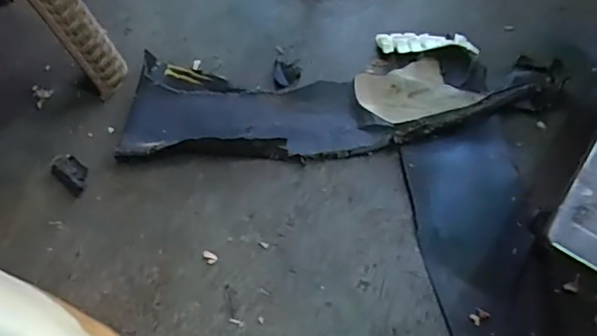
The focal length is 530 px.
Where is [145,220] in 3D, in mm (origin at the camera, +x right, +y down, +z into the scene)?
(-176, 61, 616)

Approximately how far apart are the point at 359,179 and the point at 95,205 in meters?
0.314

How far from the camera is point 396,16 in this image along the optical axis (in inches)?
29.55

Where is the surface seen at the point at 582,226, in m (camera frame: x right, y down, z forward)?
(0.180, 0.037, 0.338)

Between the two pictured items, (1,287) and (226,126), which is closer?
(1,287)

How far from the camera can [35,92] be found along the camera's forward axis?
0.716 m

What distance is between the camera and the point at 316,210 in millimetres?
614

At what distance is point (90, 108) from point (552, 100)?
0.582m

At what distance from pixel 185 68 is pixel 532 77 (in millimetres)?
455

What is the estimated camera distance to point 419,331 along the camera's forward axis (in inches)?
21.26

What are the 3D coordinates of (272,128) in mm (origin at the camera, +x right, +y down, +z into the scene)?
(-32, -50, 670)

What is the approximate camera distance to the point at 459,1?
0.756 meters

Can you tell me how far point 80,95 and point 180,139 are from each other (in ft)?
0.580

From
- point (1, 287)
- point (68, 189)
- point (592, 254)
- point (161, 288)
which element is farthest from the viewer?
point (68, 189)

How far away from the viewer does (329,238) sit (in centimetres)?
59.4

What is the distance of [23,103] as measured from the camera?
0.711 metres

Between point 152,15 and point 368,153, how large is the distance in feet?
1.267

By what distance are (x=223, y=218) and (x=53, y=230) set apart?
19.6cm

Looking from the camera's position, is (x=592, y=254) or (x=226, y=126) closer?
(x=592, y=254)

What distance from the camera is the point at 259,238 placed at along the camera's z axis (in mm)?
600

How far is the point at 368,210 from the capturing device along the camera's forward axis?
60.9 cm

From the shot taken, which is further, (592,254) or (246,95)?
(246,95)

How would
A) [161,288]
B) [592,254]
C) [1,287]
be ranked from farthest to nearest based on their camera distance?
[161,288], [1,287], [592,254]
